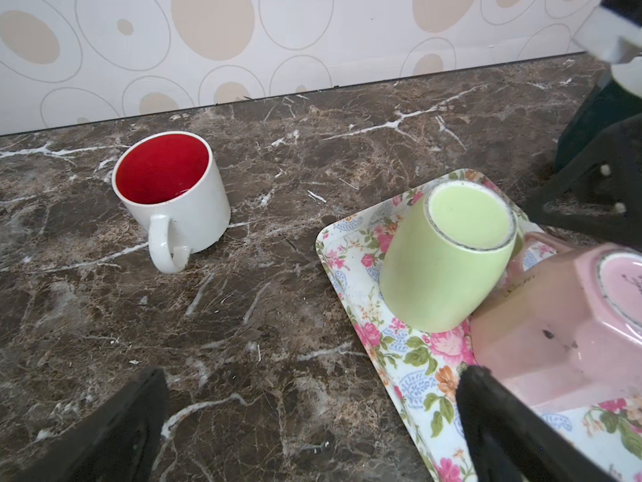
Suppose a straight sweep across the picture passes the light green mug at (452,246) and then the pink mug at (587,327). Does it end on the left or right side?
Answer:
right
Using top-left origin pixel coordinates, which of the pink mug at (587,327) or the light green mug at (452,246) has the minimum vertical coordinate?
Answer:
the light green mug
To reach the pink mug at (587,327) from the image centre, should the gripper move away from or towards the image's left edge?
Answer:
away from
